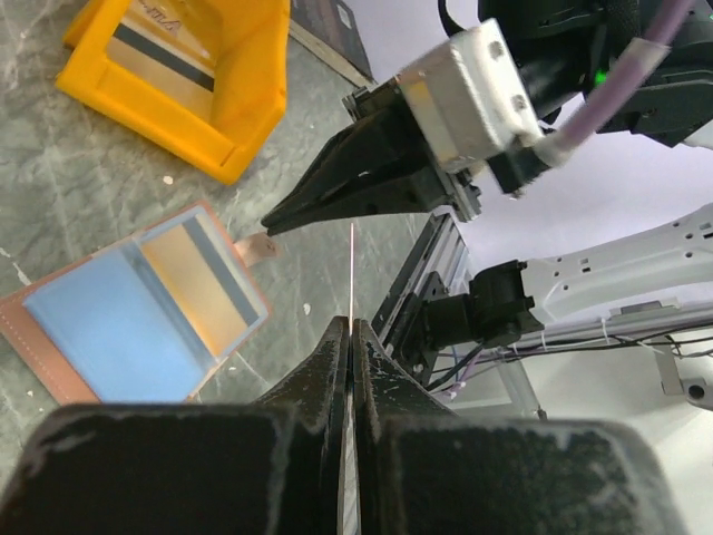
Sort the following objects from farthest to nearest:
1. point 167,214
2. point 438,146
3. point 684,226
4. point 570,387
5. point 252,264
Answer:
point 570,387 > point 684,226 > point 252,264 > point 167,214 > point 438,146

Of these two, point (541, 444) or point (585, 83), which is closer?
point (541, 444)

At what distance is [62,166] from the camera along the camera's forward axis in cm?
25.0

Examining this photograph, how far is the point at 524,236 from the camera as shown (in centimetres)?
78.5

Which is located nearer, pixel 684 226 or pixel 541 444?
pixel 541 444

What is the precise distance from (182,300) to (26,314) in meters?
0.086

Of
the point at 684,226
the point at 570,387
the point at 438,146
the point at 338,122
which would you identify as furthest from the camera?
the point at 570,387

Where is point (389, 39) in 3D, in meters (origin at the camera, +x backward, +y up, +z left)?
(-0.692, 0.368, -0.054)

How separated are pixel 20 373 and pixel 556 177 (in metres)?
0.730

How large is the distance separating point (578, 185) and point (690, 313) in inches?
11.27

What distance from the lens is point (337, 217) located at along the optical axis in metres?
0.255

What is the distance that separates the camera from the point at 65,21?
0.900 ft

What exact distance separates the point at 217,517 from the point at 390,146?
0.615 ft

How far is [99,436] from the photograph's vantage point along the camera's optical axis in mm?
37

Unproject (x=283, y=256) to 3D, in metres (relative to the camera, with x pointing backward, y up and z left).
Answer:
(-0.390, 0.012, 0.064)

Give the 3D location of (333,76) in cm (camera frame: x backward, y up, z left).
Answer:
(-57.1, 25.5, 2.8)

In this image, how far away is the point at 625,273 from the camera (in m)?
0.435

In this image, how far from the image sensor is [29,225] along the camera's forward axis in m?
0.227

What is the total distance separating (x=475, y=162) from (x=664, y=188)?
66.0 centimetres

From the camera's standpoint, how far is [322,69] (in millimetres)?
549

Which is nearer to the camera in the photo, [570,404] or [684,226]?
[684,226]

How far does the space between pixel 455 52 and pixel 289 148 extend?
0.323 metres

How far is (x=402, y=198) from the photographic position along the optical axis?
21.9 centimetres
